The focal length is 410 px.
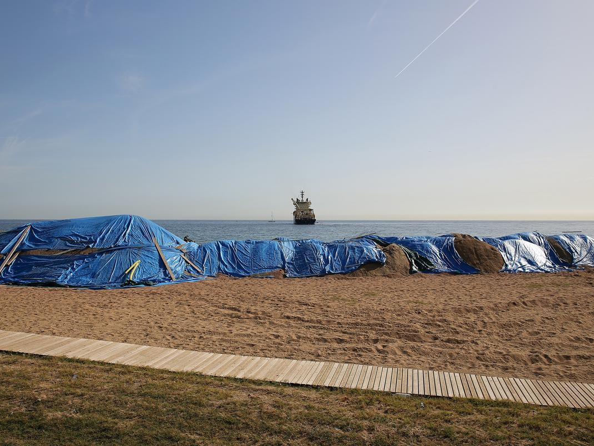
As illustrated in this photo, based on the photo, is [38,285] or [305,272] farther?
[305,272]

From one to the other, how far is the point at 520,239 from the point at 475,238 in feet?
7.04

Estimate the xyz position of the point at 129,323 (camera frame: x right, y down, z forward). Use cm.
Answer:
(-356, 214, 881)

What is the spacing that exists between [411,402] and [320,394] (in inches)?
39.0

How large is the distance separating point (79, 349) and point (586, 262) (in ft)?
66.8

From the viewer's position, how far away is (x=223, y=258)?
56.4 ft

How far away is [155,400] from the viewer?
4.39 meters

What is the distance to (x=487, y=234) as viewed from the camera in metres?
69.2

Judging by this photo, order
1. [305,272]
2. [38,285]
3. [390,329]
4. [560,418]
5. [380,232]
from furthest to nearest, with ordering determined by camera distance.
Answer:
[380,232] > [305,272] > [38,285] > [390,329] > [560,418]

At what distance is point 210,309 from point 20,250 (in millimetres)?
9627

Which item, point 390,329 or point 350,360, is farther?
point 390,329

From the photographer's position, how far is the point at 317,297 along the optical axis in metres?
12.0

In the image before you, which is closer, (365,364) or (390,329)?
(365,364)

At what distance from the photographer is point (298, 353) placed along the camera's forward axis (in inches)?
263

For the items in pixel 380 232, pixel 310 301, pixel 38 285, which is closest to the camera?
pixel 310 301

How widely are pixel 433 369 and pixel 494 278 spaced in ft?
36.4

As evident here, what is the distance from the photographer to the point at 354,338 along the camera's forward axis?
25.1ft

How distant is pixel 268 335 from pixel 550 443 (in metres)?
5.07

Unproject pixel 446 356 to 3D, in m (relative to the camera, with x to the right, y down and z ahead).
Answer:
(2.43, 2.17, 6.59)

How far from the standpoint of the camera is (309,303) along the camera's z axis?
10986 millimetres

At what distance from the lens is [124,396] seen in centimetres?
449

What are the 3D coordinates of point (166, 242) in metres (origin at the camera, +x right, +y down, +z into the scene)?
(-5.44, 0.81, 17.15)

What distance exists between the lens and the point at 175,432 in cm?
377
